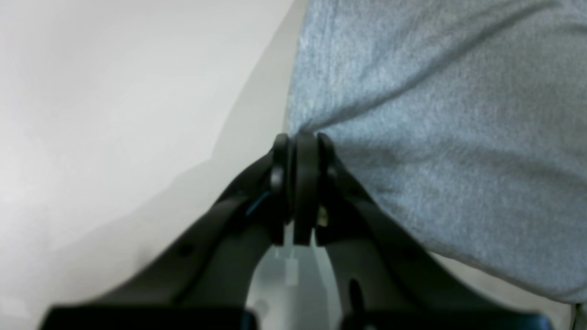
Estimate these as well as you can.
A string stretched from point (x=412, y=158) to the T-shirt located at (x=462, y=110) would measure 2.2 inches.
The estimated distance from point (x=557, y=141) to point (x=393, y=285) is 9.4 inches.
Between point (x=412, y=158) and point (x=393, y=285), the one closer to the camera is point (x=393, y=285).
